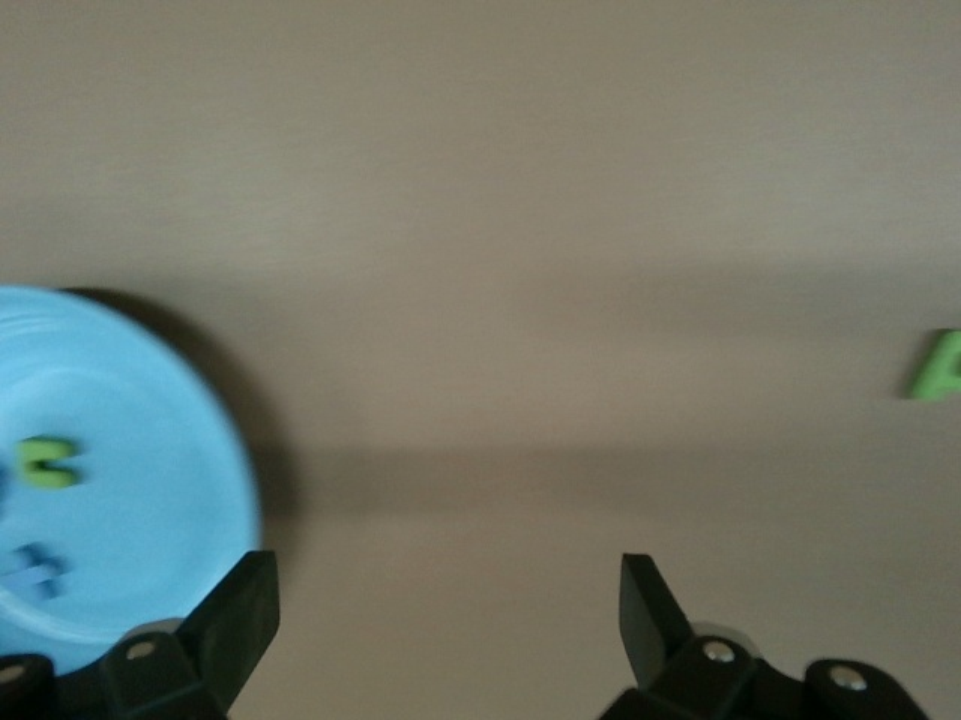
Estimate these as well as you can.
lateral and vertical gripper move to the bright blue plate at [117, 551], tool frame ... 17 cm to the left / 4 cm down
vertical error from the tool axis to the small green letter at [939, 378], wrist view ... 5 cm up
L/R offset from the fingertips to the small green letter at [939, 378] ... 20 cm to the right
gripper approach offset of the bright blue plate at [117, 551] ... 12 cm
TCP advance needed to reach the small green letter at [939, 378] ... 8 cm
